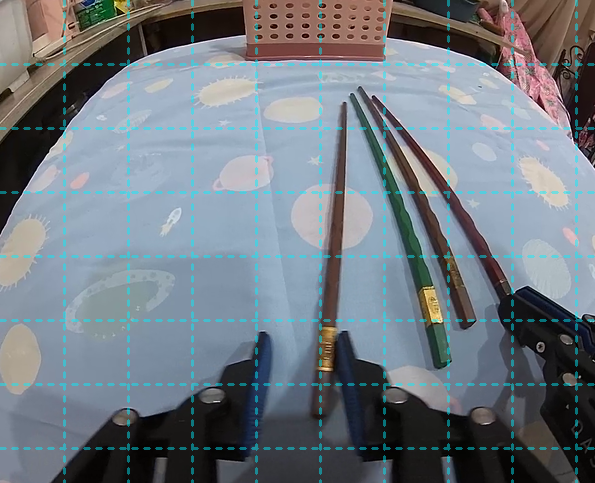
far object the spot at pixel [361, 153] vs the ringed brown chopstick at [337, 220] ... the spot at pixel [361, 153]
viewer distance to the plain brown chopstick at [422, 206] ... 17.1 centimeters
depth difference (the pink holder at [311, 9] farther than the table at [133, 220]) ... 10.4 centimeters
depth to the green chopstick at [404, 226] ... 16.1 centimeters
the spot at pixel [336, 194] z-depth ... 17.7 centimeters
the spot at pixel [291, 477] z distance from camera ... 9.2 centimeters
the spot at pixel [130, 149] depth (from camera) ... 21.4 centimeters
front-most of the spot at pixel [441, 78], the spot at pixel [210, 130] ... the spot at pixel [210, 130]
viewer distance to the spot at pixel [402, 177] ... 18.9 centimeters
